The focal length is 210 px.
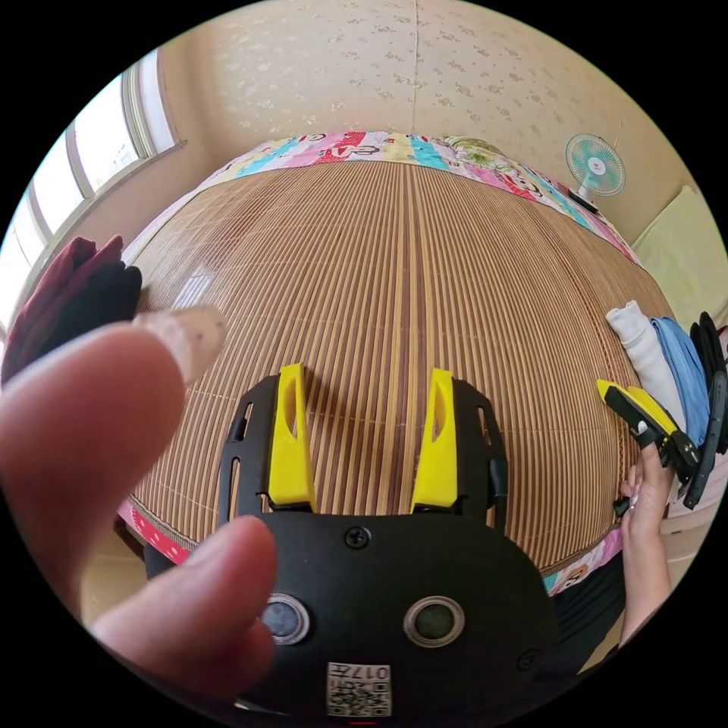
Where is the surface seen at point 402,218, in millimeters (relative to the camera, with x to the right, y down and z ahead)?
(57, -250, 298)

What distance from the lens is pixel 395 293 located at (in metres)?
0.224

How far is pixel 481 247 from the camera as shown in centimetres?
27.3

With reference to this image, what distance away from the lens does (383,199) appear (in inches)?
13.03

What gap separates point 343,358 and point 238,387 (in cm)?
10.1

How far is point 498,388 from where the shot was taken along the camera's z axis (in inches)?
7.01

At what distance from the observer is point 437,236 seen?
27.6cm

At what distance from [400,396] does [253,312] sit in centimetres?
18.1

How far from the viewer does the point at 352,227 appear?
0.281 m

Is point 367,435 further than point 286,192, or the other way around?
point 286,192

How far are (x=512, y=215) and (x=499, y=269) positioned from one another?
0.278 meters

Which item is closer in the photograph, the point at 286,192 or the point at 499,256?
the point at 499,256

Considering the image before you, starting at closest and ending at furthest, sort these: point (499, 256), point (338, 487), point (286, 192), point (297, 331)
1. point (338, 487)
2. point (297, 331)
3. point (499, 256)
4. point (286, 192)

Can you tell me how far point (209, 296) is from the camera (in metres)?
0.230

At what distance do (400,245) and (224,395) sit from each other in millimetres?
278

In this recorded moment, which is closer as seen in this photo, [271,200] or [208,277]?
[208,277]

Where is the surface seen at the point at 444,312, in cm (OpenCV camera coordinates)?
(8.2, -6.0, 21.3)

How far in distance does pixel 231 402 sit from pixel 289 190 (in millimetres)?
489

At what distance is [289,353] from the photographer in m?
0.191

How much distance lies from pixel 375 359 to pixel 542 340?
0.205 metres

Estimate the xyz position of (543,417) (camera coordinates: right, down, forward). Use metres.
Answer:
(0.174, 0.047, 0.166)

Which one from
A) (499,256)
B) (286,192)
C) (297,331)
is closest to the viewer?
(297,331)

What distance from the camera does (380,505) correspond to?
138mm
